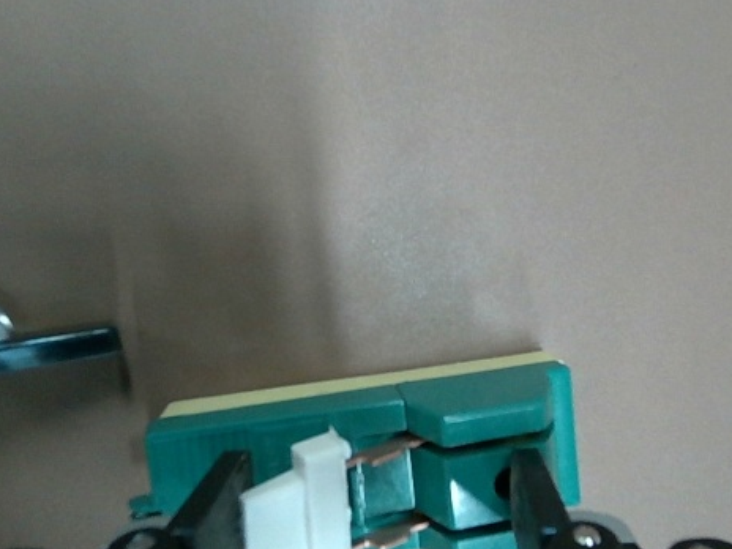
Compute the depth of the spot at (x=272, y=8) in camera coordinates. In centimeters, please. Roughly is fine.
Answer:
18 cm
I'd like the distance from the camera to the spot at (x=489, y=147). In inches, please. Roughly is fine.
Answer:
8 in
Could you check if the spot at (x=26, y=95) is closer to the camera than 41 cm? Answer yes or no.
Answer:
yes
